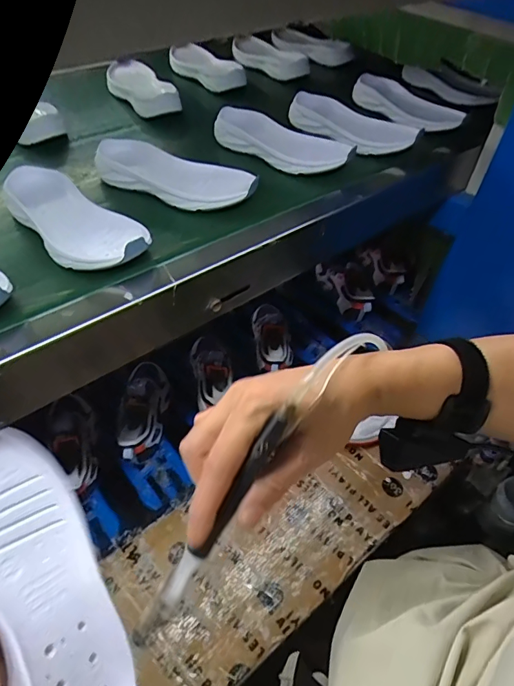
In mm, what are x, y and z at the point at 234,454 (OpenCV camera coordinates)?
(-13, 65, 259)

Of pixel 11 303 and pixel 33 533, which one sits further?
pixel 11 303

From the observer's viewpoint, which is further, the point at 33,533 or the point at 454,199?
the point at 454,199

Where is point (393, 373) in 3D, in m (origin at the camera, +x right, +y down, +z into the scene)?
(0.092, 0.020, 0.296)

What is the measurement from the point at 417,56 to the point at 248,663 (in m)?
0.869

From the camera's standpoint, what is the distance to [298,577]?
61.4 cm

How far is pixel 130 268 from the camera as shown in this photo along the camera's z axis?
1.573 ft

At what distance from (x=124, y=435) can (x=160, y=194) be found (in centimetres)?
36.4

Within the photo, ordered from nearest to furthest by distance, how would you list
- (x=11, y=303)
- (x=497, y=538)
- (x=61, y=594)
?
(x=61, y=594), (x=11, y=303), (x=497, y=538)

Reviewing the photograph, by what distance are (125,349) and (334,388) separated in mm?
538

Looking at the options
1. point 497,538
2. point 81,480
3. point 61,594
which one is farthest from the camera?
point 497,538

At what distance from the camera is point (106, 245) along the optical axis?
0.461 meters

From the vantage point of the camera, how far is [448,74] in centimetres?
67.3

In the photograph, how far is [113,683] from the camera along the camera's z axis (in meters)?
0.308

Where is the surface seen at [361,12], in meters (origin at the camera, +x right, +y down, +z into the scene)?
(0.150, -0.475, 0.635)

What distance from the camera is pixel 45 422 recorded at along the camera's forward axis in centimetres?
68.8

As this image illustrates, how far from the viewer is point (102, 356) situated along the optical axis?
2.416 ft

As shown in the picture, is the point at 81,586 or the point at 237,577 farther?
the point at 237,577

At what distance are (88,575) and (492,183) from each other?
722 mm

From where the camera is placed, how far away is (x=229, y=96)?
2.414 ft

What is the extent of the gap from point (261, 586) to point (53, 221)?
53.3 centimetres

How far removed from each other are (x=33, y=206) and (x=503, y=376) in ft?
1.574

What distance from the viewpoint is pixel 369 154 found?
62.3 centimetres
